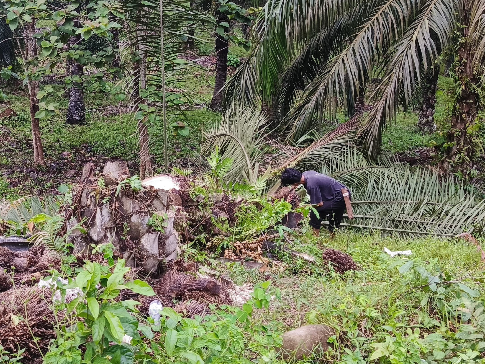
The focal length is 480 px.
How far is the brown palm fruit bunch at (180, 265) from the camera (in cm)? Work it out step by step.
Edge pixels: (165, 264), (198, 266)
Physical size ≈ 24.6 cm
Apparent size = √((198 − 165)² + (266 − 264)²) = 33 px
Depth = focal length × physical size / apparent size = 480 × 24.6 / 33 = 357.8 cm
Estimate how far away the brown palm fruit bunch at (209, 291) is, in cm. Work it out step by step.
Edge pixels: (180, 293), (232, 301)
Physical size ≈ 35.0 cm
Apparent size = √((232 − 180)² + (301 − 293)²) = 53 px
Depth = focal length × physical size / apparent size = 480 × 35.0 / 53 = 317.0 cm
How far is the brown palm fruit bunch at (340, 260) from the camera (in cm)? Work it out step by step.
Edge pixels: (326, 248), (350, 270)
Physical size ≈ 26.7 cm
Apparent size = √((350 − 326)² + (270 − 248)²) = 33 px
Depth = focal length × physical size / apparent size = 480 × 26.7 / 33 = 388.4 cm
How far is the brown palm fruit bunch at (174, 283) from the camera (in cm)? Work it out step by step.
Edge pixels: (184, 272), (161, 297)
Physical size ≈ 23.3 cm
Apparent size = √((184 − 161)² + (297 − 272)²) = 34 px
Depth = focal length × physical size / apparent size = 480 × 23.3 / 34 = 328.9 cm
